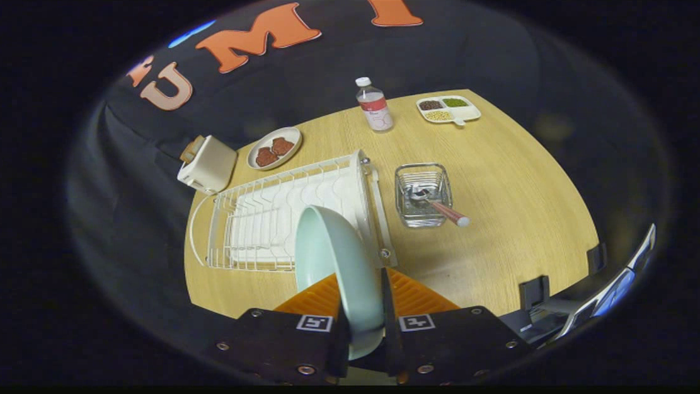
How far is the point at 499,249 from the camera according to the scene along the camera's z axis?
273mm

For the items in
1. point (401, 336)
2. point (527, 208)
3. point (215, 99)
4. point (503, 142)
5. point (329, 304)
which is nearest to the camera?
point (401, 336)

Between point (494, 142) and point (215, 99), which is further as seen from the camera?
point (215, 99)

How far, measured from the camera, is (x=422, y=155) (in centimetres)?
41.9

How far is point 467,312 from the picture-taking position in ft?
0.217

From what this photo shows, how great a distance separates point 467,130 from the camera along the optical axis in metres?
0.407

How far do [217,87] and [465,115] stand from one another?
75.9 centimetres

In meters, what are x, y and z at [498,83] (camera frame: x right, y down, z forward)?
(0.526, -0.478, 0.484)

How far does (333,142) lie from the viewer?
1.741 ft

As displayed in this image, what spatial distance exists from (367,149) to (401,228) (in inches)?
9.28

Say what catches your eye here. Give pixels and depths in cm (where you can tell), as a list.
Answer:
- white toaster [209, 164]: 53.9 cm
- wooden tabletop [506, 219]: 29.0 cm
- pale green plate [336, 262]
- white dish rack [278, 219]: 45.9 cm
- clear bottle [374, 105]
- clear basket [423, 193]

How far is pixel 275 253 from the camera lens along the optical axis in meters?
0.422

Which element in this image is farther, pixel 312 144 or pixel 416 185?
pixel 312 144

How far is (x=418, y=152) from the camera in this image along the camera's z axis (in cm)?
42.6

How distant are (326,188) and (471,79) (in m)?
0.638

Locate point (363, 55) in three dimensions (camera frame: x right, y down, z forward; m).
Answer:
(0.032, -0.469, 0.459)

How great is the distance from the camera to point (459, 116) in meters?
0.423

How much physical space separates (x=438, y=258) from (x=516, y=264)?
0.148 meters
